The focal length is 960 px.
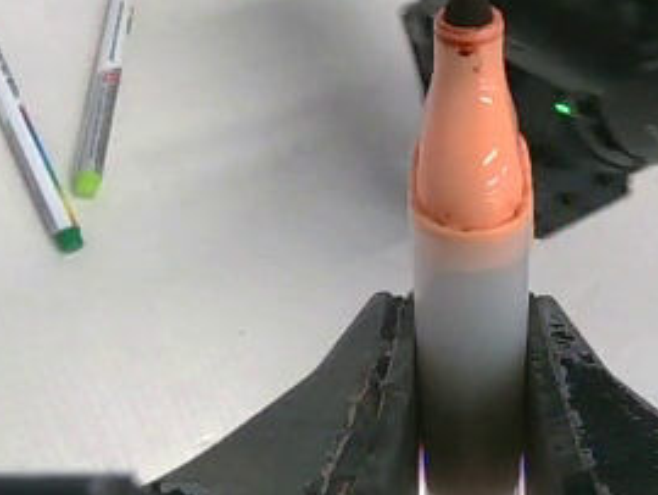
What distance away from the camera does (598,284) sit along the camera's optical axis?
462 millimetres

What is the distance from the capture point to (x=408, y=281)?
0.43 m

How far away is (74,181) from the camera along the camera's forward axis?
40.3cm

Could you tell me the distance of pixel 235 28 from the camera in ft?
1.48

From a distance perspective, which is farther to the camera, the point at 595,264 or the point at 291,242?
the point at 595,264

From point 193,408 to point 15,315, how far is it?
7.5cm

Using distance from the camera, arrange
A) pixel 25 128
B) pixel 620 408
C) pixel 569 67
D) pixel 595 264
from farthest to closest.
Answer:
pixel 595 264 > pixel 25 128 > pixel 569 67 > pixel 620 408

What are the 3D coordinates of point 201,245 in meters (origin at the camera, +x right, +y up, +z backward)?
(-0.052, 0.002, -0.412)

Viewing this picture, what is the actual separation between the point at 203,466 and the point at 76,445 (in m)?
0.30

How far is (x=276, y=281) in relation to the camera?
416 millimetres

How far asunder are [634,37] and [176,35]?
0.26 metres

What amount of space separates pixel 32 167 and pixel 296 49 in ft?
0.43

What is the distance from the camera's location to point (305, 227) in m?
0.43

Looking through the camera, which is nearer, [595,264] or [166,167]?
[166,167]

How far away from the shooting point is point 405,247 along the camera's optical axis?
0.44 metres

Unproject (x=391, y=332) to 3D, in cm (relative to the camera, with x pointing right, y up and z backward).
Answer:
(0.8, -1.1, -12.4)

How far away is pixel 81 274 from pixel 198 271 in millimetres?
45

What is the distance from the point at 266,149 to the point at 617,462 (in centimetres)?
36.3

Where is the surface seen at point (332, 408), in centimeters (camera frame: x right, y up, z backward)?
(0.1, -1.6, -9.8)

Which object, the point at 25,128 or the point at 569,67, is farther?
the point at 25,128

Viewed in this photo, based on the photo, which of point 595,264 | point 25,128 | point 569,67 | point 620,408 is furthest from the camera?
point 595,264

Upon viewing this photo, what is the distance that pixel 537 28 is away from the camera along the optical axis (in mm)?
236

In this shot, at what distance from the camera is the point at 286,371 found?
15.92 inches
